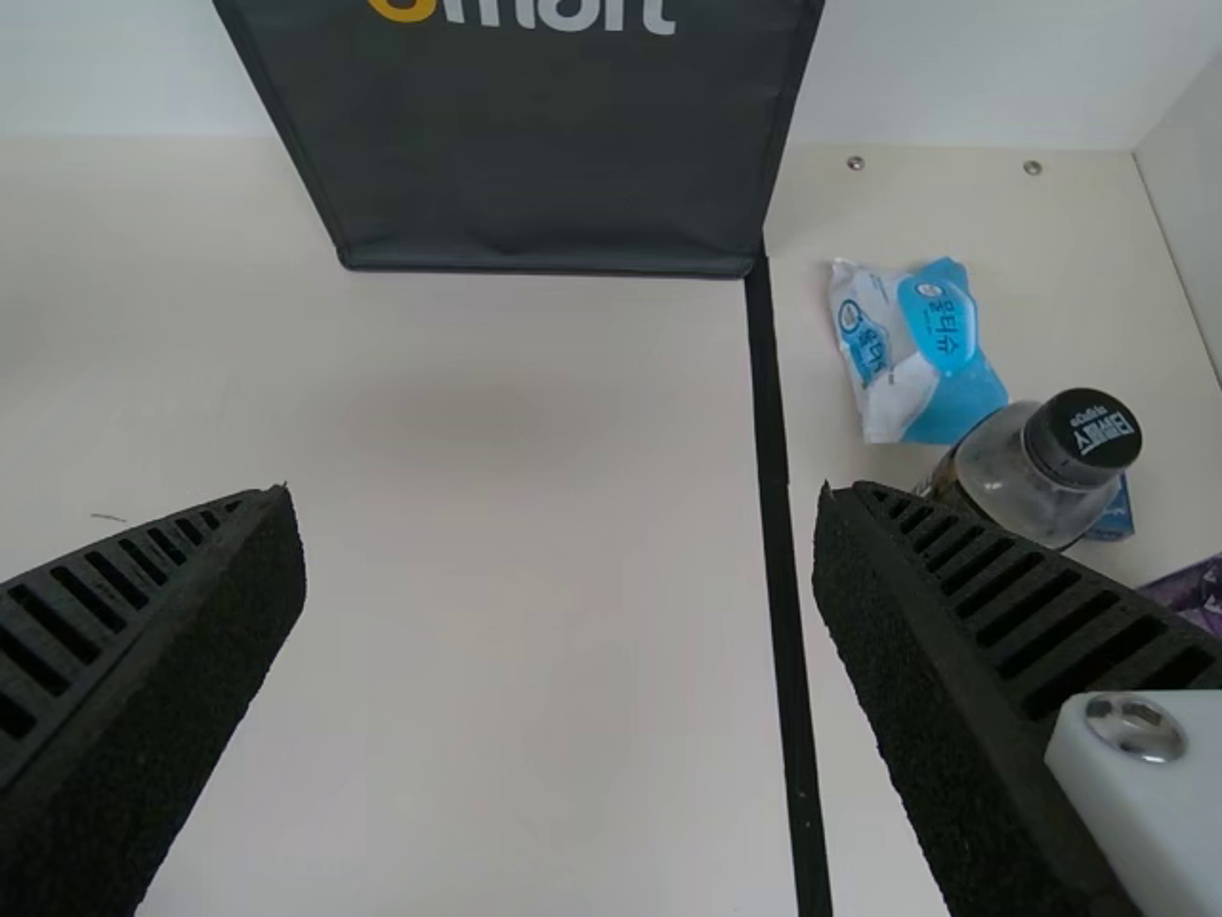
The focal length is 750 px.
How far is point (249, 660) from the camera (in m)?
0.09
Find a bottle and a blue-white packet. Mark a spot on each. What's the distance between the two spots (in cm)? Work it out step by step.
Bottle: at (1037, 469), depth ~ 31.8 cm
Blue-white packet: at (927, 383), depth ~ 44.0 cm
Offset across the image ~ 4.9 cm
Depth offset = 44.0 - 31.8 = 12.2 cm
Straight-line distance = sqrt(offset across the image**2 + depth offset**2) = sqrt(4.9**2 + 12.2**2) = 13.1 cm
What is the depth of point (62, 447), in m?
0.48
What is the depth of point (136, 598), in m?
0.08
